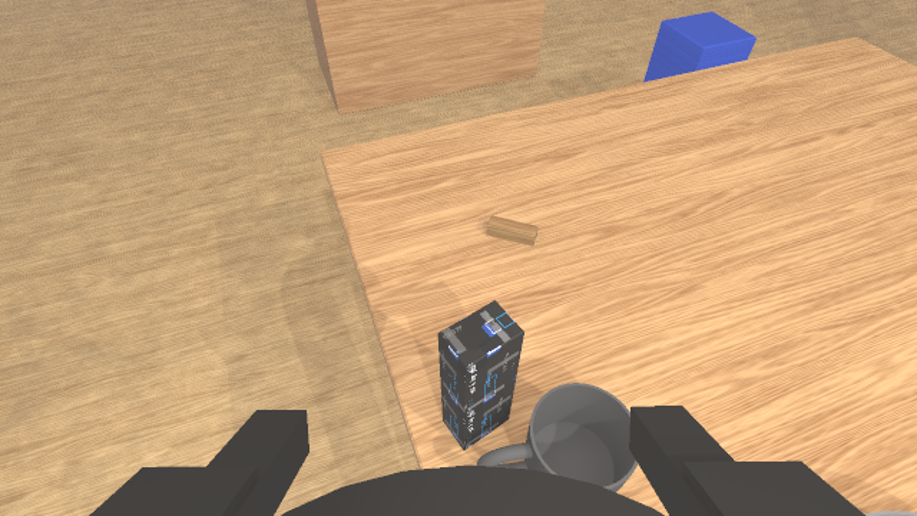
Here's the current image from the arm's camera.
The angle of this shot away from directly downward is 41 deg.
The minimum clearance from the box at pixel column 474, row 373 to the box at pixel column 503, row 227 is 17.5 cm.
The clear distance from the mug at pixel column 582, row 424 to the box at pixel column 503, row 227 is 19.0 cm.
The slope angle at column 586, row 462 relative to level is 0 deg.
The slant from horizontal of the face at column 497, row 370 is 90 deg.
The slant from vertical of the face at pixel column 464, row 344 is 90 deg.
